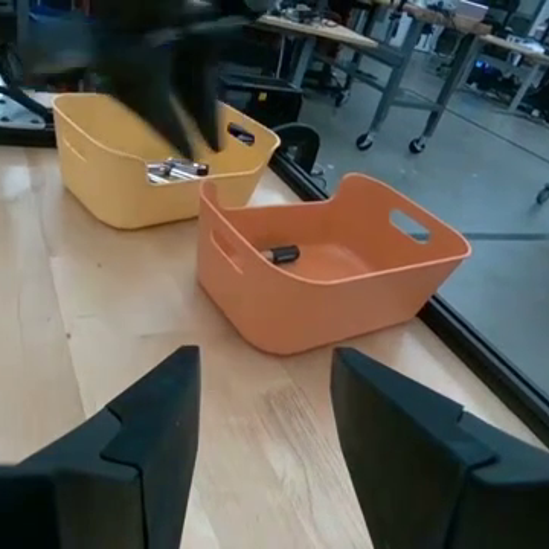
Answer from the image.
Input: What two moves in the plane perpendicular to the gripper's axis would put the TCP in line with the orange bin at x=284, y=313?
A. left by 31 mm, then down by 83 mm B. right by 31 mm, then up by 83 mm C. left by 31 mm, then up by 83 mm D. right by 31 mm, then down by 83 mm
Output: D
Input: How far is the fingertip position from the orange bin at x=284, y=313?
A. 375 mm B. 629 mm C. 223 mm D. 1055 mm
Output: C
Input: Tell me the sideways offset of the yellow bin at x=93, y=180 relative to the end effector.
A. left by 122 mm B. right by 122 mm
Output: A
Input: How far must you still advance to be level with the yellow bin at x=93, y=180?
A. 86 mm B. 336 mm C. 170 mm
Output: B
